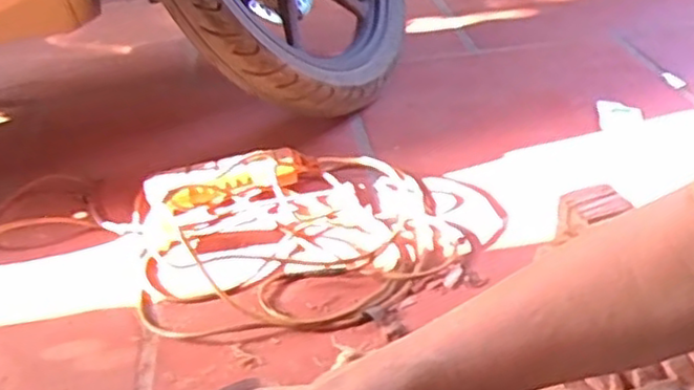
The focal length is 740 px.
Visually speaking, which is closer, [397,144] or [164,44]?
[397,144]

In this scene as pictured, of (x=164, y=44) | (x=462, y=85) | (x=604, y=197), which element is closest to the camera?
(x=604, y=197)

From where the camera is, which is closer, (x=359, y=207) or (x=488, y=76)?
(x=359, y=207)

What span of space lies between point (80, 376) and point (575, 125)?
2.462 feet

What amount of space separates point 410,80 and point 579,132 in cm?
28.8

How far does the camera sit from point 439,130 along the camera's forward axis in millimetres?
1085

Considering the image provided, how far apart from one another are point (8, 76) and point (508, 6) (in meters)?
0.968

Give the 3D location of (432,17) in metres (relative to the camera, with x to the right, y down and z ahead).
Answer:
(0.168, -0.350, 1.458)

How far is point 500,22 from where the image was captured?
144.7 centimetres

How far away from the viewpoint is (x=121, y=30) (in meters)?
1.468

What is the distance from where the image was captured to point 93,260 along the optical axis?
2.987 ft

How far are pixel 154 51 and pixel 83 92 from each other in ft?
0.540

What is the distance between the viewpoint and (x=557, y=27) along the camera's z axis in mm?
1396

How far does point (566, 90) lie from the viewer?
1.197 metres

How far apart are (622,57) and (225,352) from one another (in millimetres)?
907

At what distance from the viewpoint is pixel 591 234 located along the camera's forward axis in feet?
1.216

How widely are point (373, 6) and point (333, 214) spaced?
1.514 feet

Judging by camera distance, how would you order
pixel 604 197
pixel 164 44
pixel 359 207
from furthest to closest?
pixel 164 44 → pixel 359 207 → pixel 604 197

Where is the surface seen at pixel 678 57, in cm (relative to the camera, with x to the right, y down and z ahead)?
(57.5, -23.9, 128.4)

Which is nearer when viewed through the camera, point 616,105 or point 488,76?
point 616,105

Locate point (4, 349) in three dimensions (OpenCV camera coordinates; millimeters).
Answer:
(-355, 161, 769)

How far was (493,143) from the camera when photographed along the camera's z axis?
105.3cm

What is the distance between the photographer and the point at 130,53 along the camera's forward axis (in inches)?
54.25
